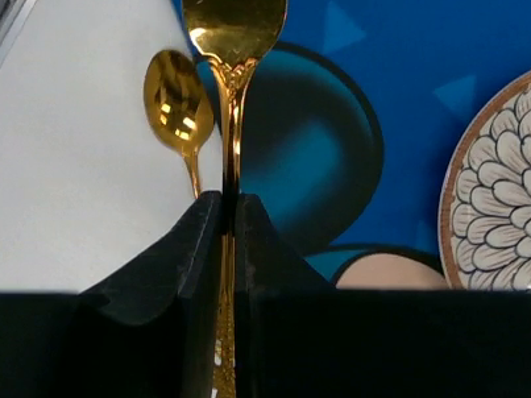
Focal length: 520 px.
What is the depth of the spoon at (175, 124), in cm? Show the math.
Actual size: about 3.9 cm
Endpoints: (155, 134), (211, 108)
Size in pixels = sqrt((211 - 155)^2 + (134 - 108)^2) = 62 px
Depth = focal length * actual size / size in pixels = 520 * 3.9 / 62 = 32.7 cm
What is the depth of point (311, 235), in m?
0.336
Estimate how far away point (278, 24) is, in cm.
12.9
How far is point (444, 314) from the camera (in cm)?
3.3
